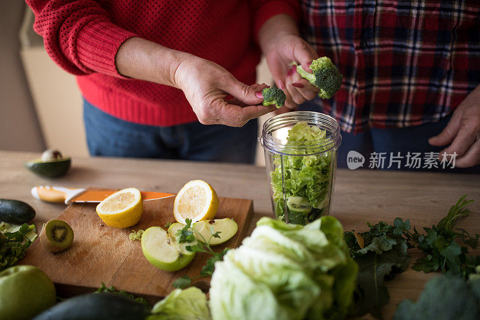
How much length does the clear blender cup seen at (300, 164) have in meters?
0.154m

Set the gripper width for the parsley sprig seen at (198, 248): how wide is it in meters?
0.062m

Estimate the camera's range to the green leafy lettuce seen at (285, 274). Report lengths in meters.
0.552m

To pick up the clear blender cup seen at (300, 164), how wide is it across in meters?
0.095m

Measure the straight-line distance from the green leafy lettuce seen at (285, 274) to the kitchen knife seen at (83, 195). Report lengths in meters.
0.413m

Can you tell me whether the parsley sprig seen at (198, 248) or the kitchen knife seen at (83, 195) is closer to the camera?
the parsley sprig

The green apple slice seen at (206, 230) is how far from the parsley sprig seen at (198, 248) in meters?
0.055m

How long is the kitchen knife seen at (83, 195) in meters?
0.226m

